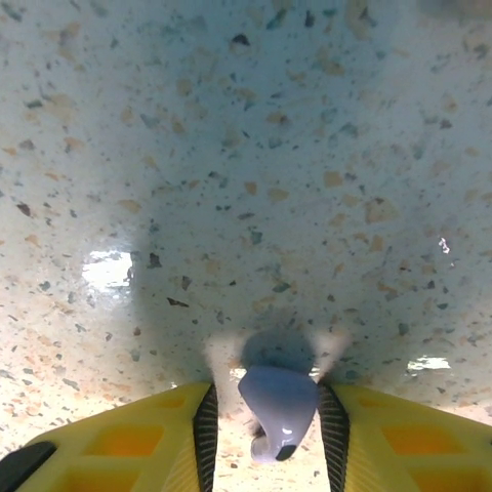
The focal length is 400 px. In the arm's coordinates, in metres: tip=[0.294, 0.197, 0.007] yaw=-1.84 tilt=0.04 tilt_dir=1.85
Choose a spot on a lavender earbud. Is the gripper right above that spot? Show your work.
Lavender earbud: pixel (281, 397)
Where the gripper would land: (269, 399)
Gap right in the image ~ 0.002 m
Gap up in the image ~ 0.010 m
Image right, in the arm's axes = (cos(yaw), sin(yaw)) = (cos(-1.84), sin(-1.84)) = (-0.266, -0.964)
Image up, in the arm's axes = (-sin(yaw), cos(yaw)) = (0.964, -0.266)
Move = gap right * image right + gap up * image up = 0.002 * (-0.266, -0.964) + 0.010 * (0.964, -0.266) = (0.009, -0.005) m
Target = tip + move = (0.294, 0.197) + (0.009, -0.005) = (0.303, 0.192) m
Distance to move = sqrt(0.009**2 + (-0.005)**2) = 0.010 m
Lined up (within 0.02 m)? 0.010 < 0.02, so yes
